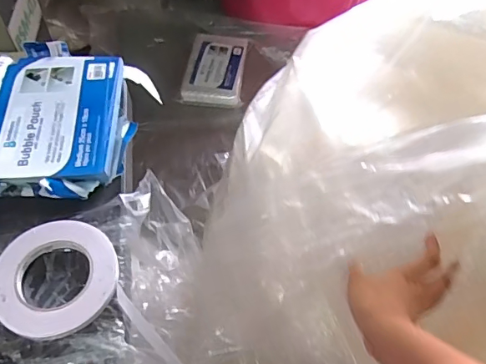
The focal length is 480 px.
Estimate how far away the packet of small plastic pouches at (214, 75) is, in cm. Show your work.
Opposite edges: (218, 35), (209, 105)
Actual span: about 24.8 cm
Apparent span = sqrt((218 - 209)^2 + (105 - 35)^2) = 71 px
Distance = focal length * actual span / apparent span = 480 * 24.8 / 71 = 167.7 cm
